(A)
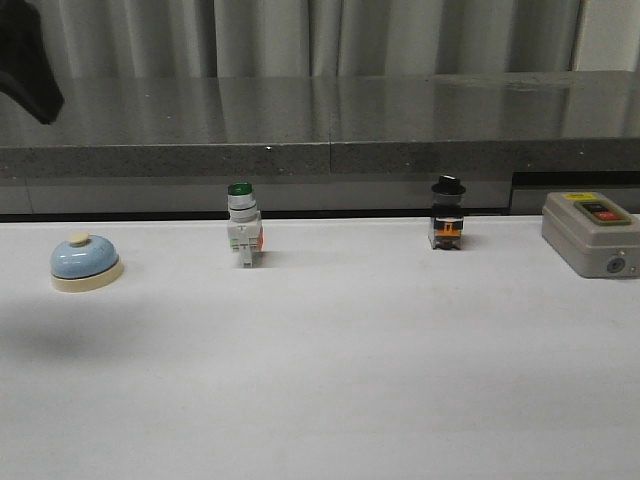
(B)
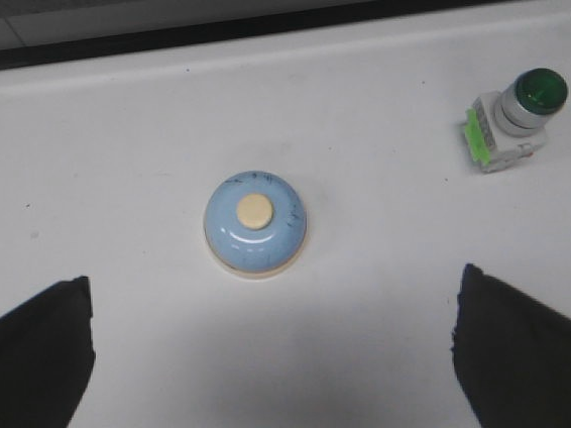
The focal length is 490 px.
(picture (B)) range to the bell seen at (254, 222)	26.9 cm
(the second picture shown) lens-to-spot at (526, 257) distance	31.4 cm
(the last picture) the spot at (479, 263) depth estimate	31.2 cm
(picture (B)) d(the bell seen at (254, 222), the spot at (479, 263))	14.5 cm
